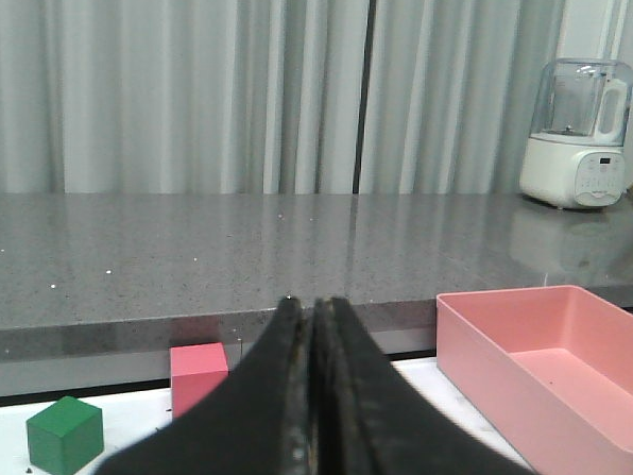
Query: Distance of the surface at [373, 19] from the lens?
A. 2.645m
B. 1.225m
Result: B
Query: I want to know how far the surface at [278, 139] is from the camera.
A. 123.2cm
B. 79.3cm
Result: A
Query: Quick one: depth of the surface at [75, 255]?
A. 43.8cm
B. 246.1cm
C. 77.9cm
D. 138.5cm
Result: C
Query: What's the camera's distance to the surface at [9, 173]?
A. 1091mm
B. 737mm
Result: A
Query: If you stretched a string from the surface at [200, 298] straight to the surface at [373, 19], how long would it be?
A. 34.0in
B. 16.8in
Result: A
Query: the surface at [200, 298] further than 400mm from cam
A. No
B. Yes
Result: B
